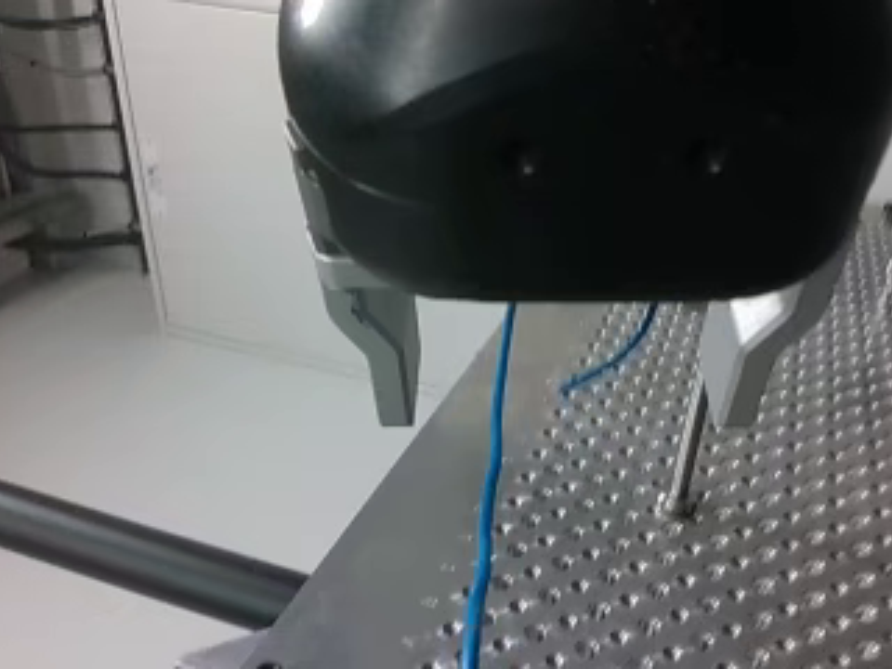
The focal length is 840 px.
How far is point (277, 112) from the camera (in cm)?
147.4
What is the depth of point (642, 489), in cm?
40.4
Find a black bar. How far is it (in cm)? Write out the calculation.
Pixel: (79, 539)
Edge pixels: (84, 575), (103, 514)
Apparent span = sqrt((103 - 84)^2 + (575 - 514)^2) = 64 px
Real span ≈ 2.8 cm
Distance = focal length * real span / apparent span = 840 * 2.8 / 64 = 36.8 cm
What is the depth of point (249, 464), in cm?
148.2
